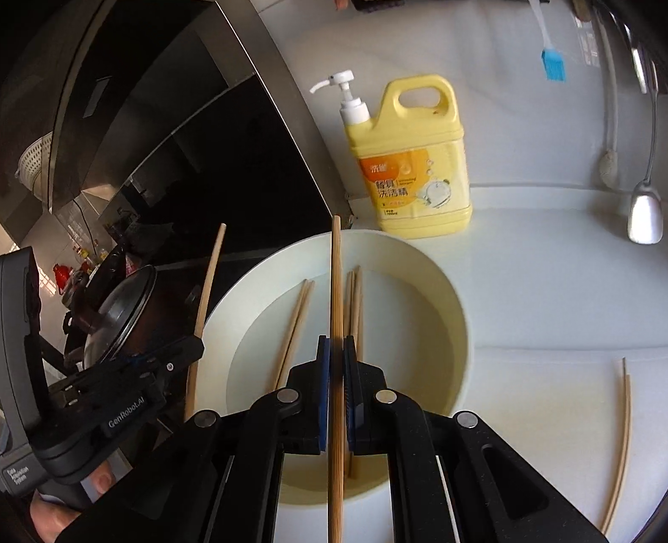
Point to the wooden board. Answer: Can't see any wooden board
